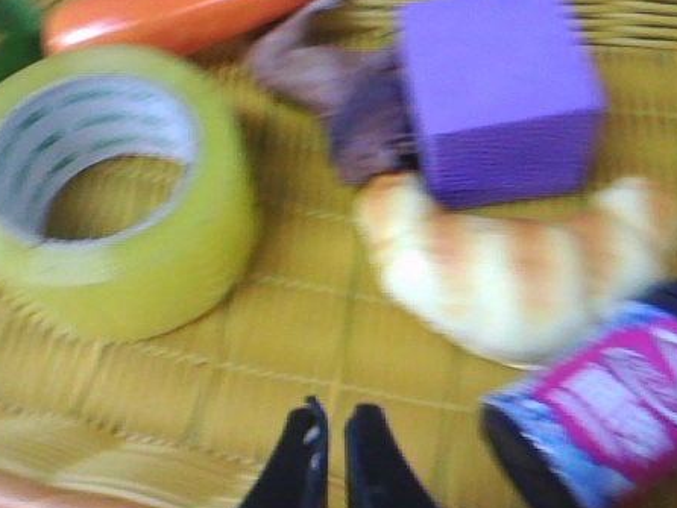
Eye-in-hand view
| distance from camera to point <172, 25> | 33 cm |
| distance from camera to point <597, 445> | 21 cm |
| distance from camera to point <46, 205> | 32 cm |
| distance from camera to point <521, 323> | 25 cm |
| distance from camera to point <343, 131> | 30 cm |
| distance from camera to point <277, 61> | 33 cm |
